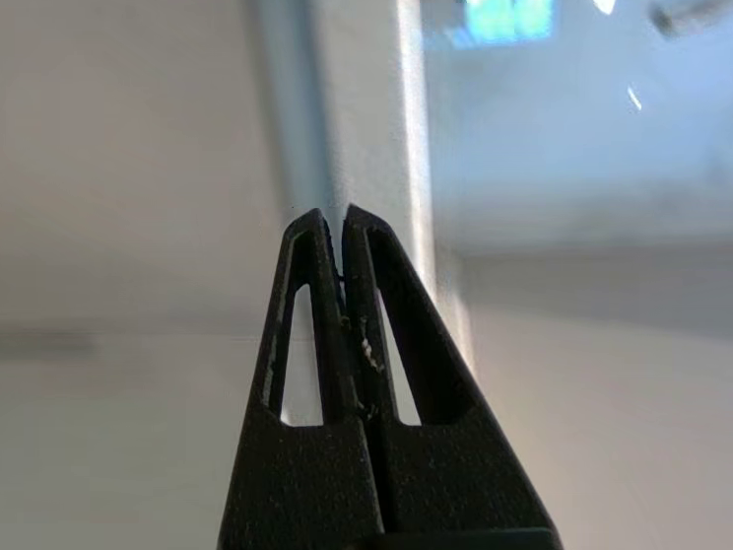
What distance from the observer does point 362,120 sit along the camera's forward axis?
0.992 ft

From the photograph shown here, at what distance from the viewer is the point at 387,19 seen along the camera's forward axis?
0.909ft

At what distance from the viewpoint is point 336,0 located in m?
0.274

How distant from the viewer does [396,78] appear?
0.953ft
